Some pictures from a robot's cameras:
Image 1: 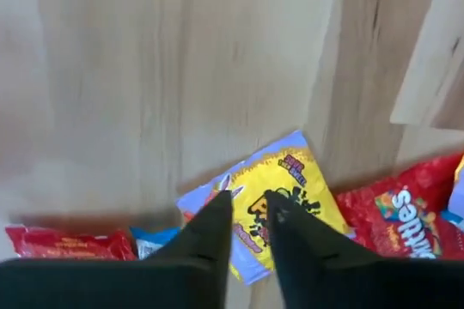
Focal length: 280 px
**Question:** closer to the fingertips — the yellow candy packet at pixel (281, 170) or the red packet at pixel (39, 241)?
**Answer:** the yellow candy packet

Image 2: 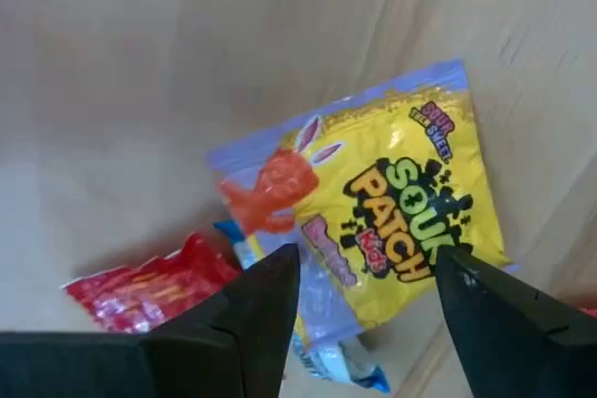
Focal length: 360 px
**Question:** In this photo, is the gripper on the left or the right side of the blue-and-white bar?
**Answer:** right

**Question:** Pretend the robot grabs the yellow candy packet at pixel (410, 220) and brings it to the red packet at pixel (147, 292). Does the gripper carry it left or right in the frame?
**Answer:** left

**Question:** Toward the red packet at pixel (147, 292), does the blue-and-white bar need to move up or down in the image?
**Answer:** up

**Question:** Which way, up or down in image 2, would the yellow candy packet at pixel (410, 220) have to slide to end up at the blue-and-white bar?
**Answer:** down

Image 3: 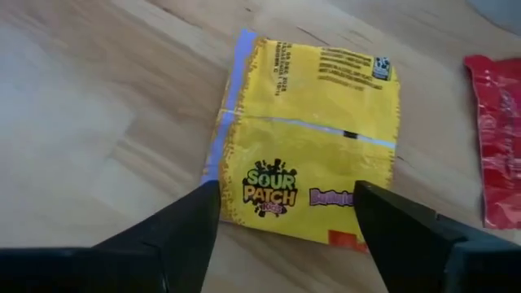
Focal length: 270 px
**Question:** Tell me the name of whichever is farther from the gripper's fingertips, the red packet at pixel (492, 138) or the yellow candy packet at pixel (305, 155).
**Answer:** the red packet

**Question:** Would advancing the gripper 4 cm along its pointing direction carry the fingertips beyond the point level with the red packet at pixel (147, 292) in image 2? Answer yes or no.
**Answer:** yes

